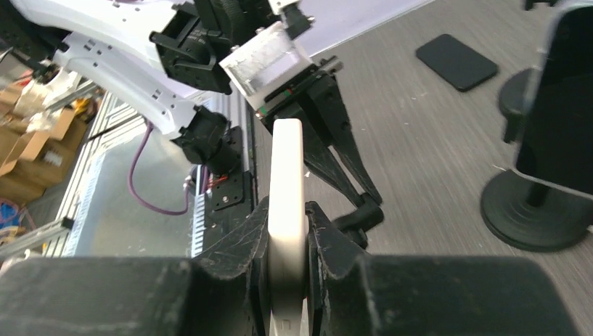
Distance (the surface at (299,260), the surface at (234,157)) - 54 cm.
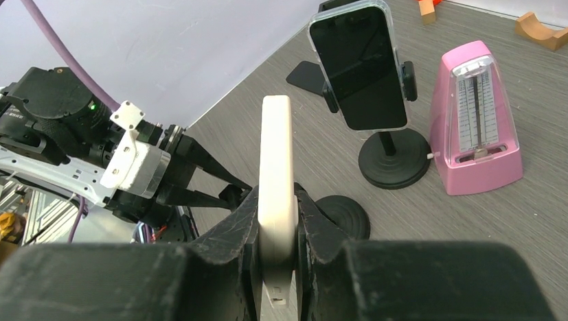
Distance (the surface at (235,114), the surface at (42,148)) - 49 cm.
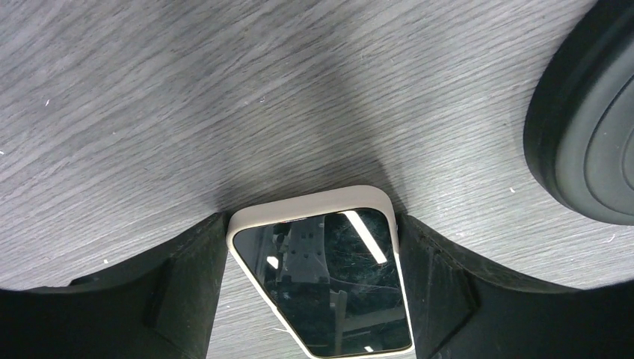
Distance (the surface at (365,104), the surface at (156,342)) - 9 cm.
